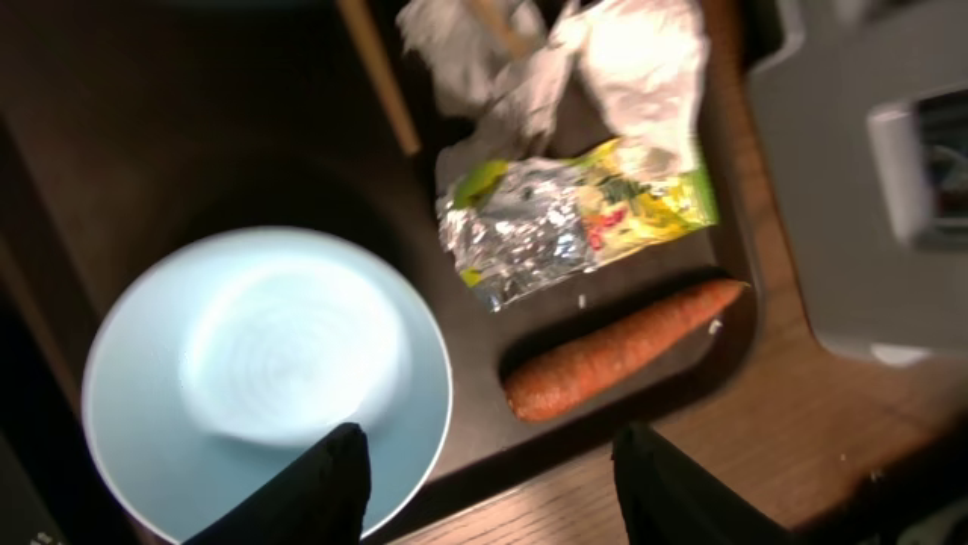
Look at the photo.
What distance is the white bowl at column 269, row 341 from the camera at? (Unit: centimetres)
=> 20.9 cm
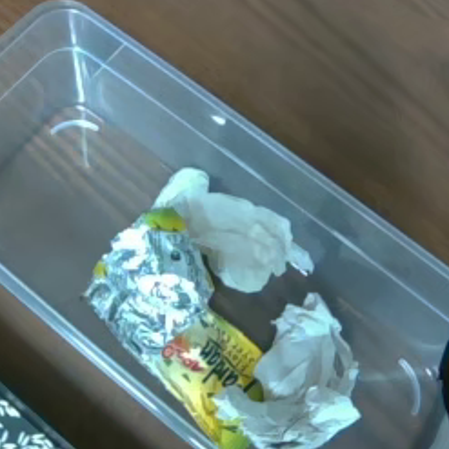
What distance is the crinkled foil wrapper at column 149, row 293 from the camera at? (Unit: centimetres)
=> 31.5 cm
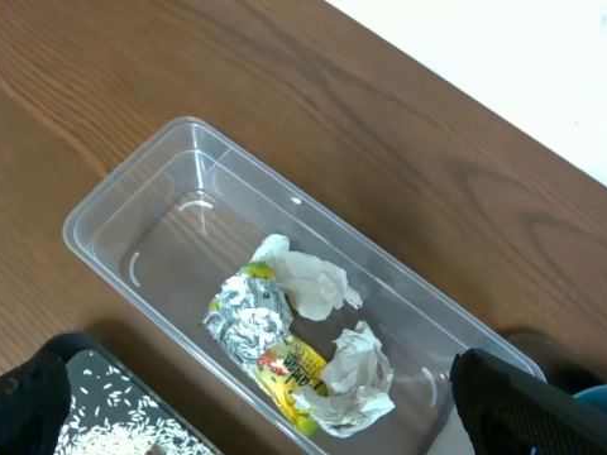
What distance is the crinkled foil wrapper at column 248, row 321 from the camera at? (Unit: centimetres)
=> 31.6 cm
